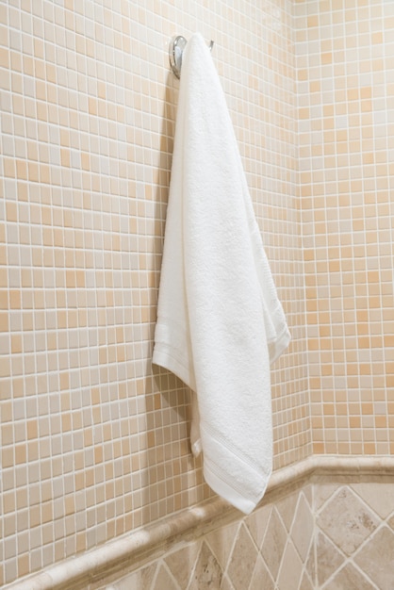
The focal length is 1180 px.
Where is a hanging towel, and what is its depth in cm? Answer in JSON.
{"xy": [217, 293], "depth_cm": 150.4}
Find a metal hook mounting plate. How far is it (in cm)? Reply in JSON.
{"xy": [176, 54], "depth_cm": 159.0}
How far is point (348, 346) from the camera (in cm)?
189.2
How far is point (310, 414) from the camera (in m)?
1.91
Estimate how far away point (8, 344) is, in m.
1.33
